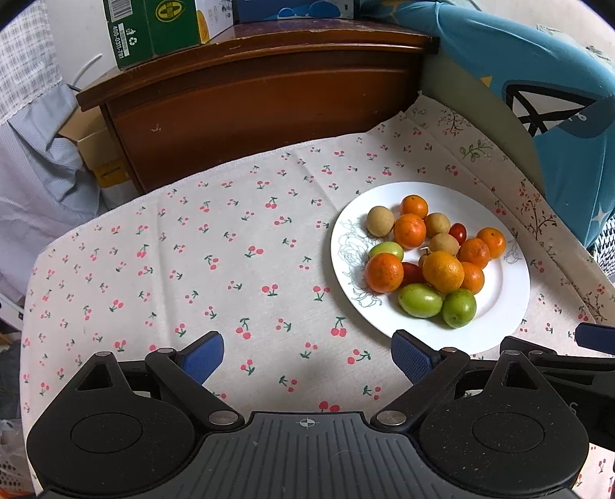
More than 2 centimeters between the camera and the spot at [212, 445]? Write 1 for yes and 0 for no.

1

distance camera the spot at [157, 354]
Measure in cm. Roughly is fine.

It's 9 centimeters away.

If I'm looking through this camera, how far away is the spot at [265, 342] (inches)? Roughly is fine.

Looks like 9 inches.

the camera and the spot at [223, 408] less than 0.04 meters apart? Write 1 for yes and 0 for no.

0

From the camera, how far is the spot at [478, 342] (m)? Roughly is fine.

Estimated at 0.19 meters.

